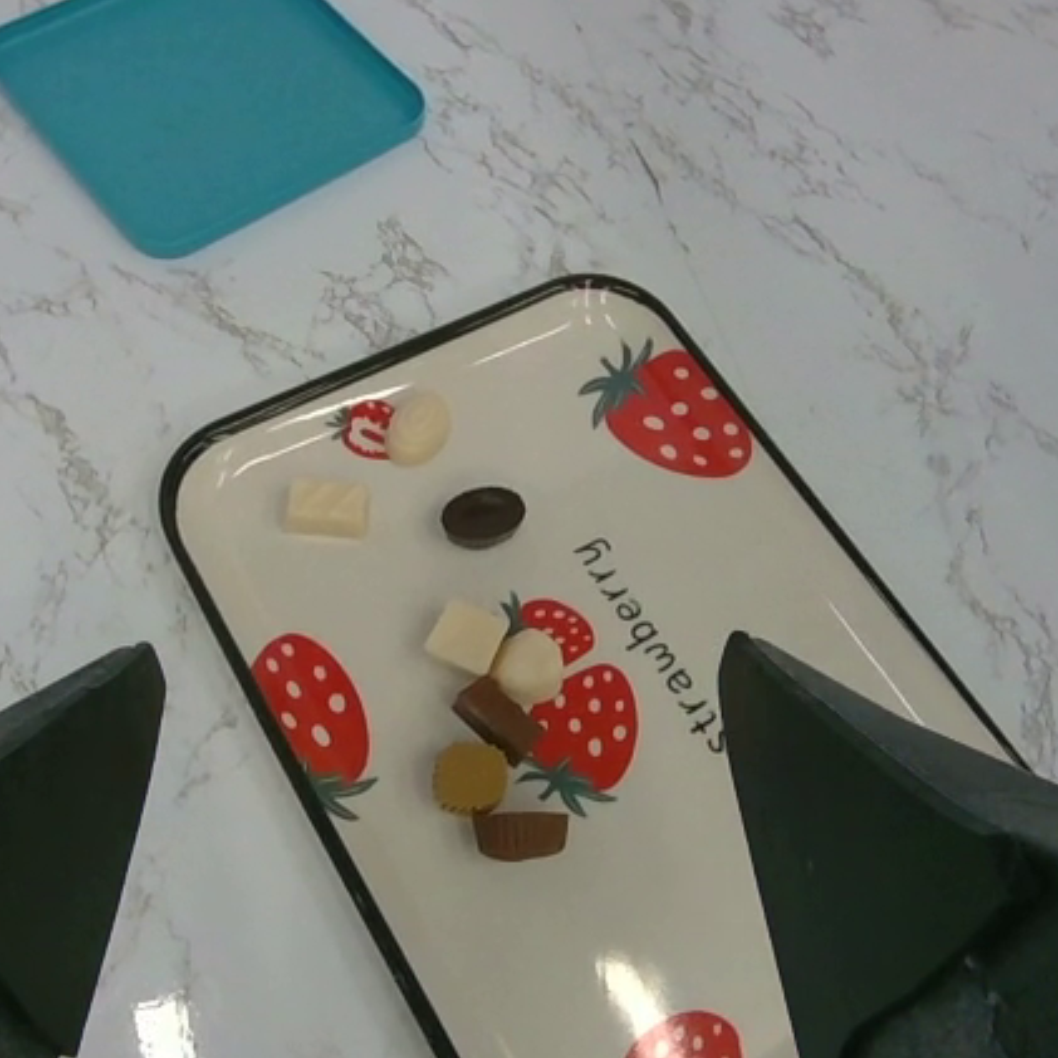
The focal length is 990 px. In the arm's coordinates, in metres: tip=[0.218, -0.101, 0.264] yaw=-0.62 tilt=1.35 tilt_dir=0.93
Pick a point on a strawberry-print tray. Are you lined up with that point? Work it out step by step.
Strawberry-print tray: at (591, 986)
Where the gripper would land, going straight down: (380, 889)
Error right in the image ≈ 0.080 m
Error up in the image ≈ -0.033 m
Image right, in the arm's axes = (cos(yaw), sin(yaw)) = (cos(-0.62), sin(-0.62)) = (0.814, -0.581)
Image up, in the arm's axes = (-sin(yaw), cos(yaw)) = (0.581, 0.814)
Move = error right × image right + error up × image up = 0.080 × (0.814, -0.581) + (-0.033) × (0.581, 0.814) = (0.046, -0.073) m
New position = tip + move = (0.218, -0.101) + (0.046, -0.073) = (0.264, -0.174) m
Length of the move = √(0.046² + (-0.073)²) = 0.086 m
Lined up (within 0.02 m)? 0.086 ≥ 0.02, so no
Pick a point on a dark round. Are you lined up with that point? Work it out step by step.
Dark round: at (478, 516)
Where the gripper would land, going straight down: (380, 889)
Error right in the image ≈ 0.037 m
Error up in the image ≈ 0.152 m
Image right, in the arm's axes = (cos(yaw), sin(yaw)) = (cos(-0.62), sin(-0.62)) = (0.814, -0.581)
Image up, in the arm's axes = (-sin(yaw), cos(yaw)) = (0.581, 0.814)
Move = error right × image right + error up × image up = 0.037 × (0.814, -0.581) + 0.152 × (0.581, 0.814) = (0.118, 0.102) m
New position = tip + move = (0.218, -0.101) + (0.118, 0.102) = (0.336, 0.001) m
Length of the move = √(0.118² + 0.102²) = 0.156 m
Lined up (within 0.02 m)? 0.156 ≥ 0.02, so no
